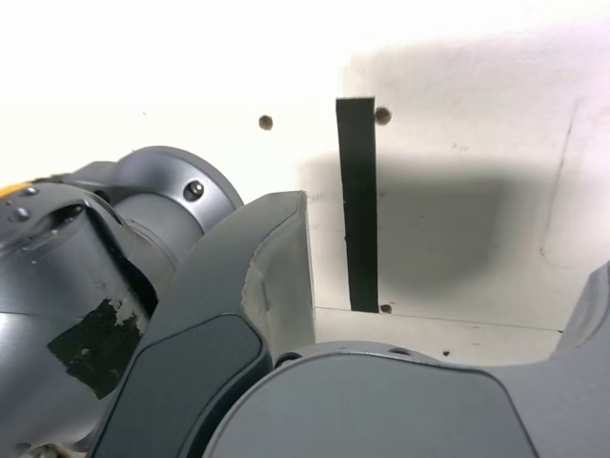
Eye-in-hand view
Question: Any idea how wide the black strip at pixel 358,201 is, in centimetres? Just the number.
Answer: 2.0

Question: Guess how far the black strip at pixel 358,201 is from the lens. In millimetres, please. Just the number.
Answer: 223

